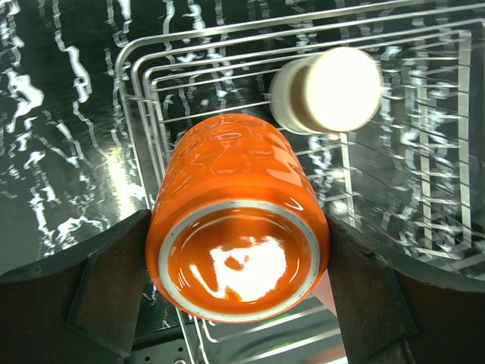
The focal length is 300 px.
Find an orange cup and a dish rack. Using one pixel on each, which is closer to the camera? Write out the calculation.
Orange cup: pixel (238, 248), depth ≈ 12.1 cm
Dish rack: pixel (402, 178), depth ≈ 39.2 cm
Compare the depths: 12.1 < 39.2
Closer: orange cup
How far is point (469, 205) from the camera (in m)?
0.425
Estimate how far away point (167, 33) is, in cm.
30.1
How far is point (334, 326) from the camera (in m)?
0.411
